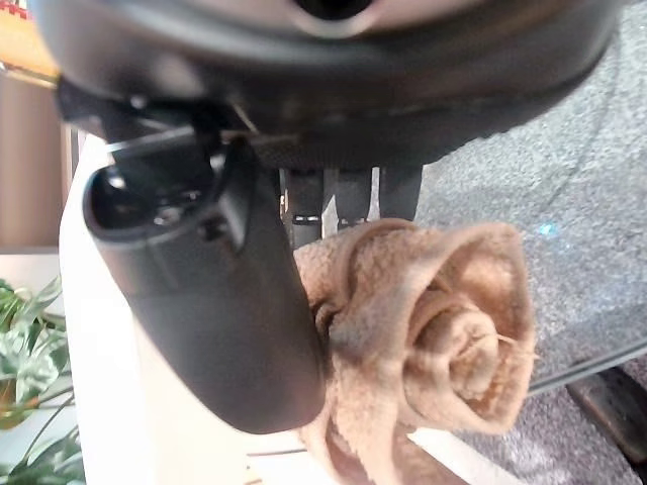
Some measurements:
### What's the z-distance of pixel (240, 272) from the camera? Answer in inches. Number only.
2.5

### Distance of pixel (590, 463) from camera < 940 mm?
Yes

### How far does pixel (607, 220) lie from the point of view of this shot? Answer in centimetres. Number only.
36.9

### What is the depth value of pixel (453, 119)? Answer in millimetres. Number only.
60

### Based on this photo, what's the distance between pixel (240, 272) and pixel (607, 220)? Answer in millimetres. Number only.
477

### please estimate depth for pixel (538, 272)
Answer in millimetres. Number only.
417

